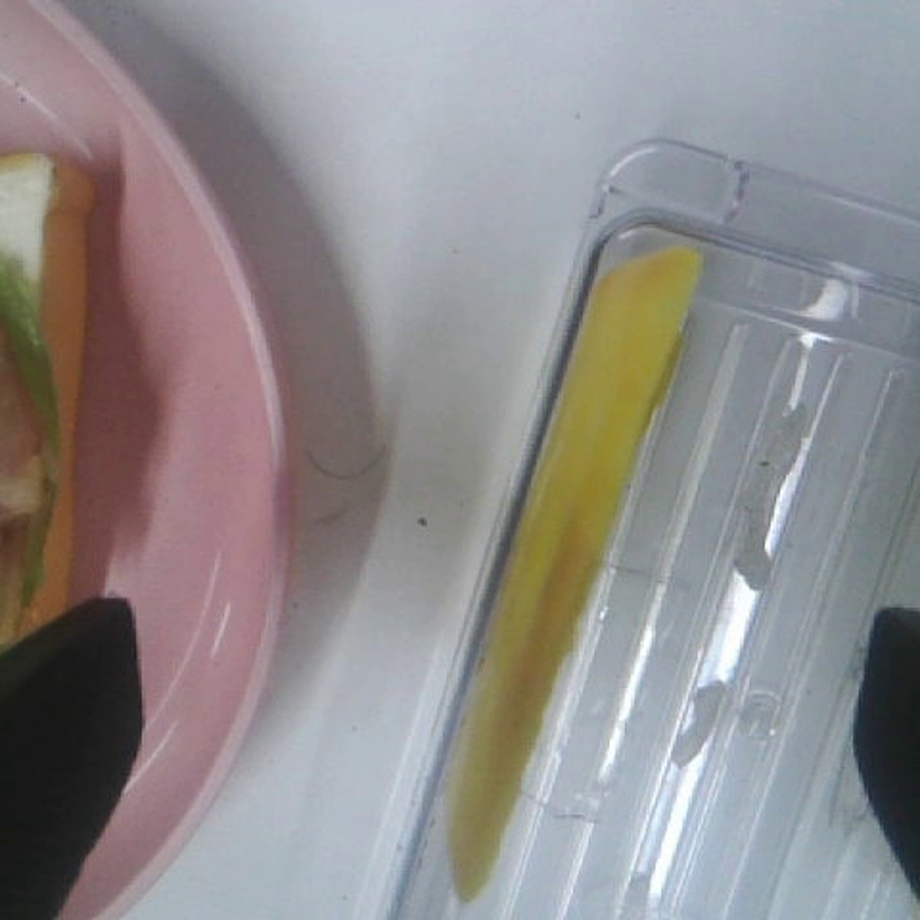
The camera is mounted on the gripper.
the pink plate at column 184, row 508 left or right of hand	Left
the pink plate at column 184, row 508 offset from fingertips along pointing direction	7.1 centimetres
